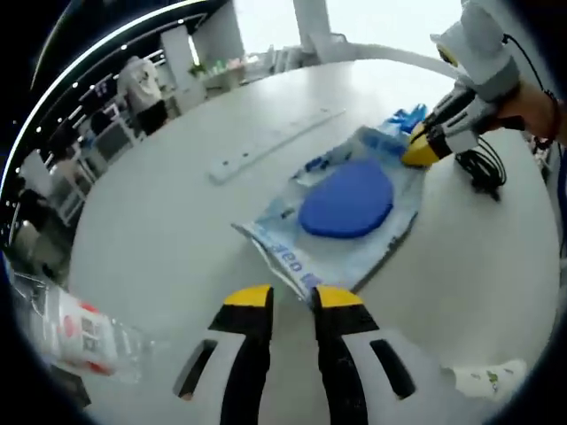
The 3D distance between pixel (415, 319) and pixel (431, 189) comes to 14.7 cm.
Depth-wise, of pixel (389, 216) and pixel (229, 127), the nearer is pixel (389, 216).
Judging by eye, pixel (415, 319) is 10.0 cm from the camera.
